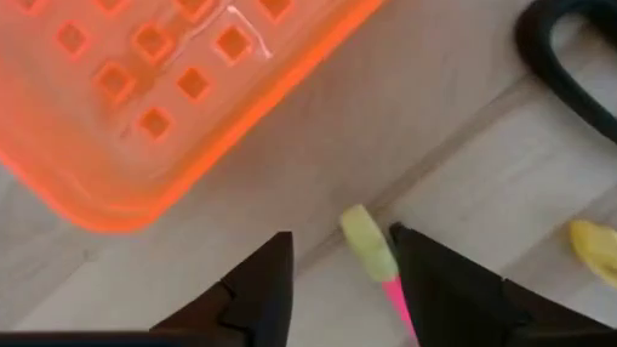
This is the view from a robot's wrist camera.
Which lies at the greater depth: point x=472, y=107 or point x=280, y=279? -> point x=472, y=107
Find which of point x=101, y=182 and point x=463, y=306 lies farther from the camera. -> point x=101, y=182
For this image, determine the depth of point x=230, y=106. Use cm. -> 12.8 centimeters
